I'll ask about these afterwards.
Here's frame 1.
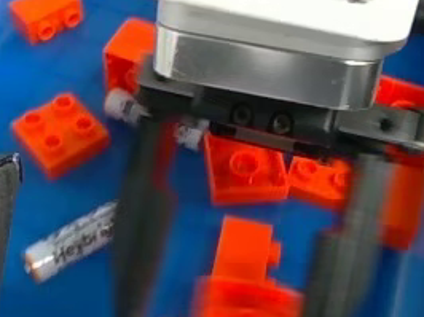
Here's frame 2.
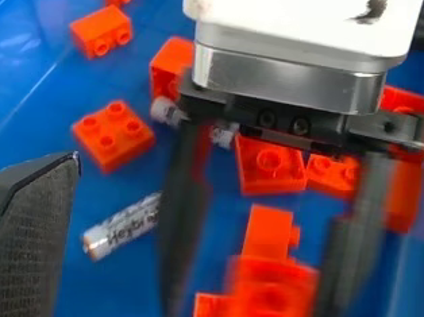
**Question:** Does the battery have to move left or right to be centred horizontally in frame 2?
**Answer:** Right

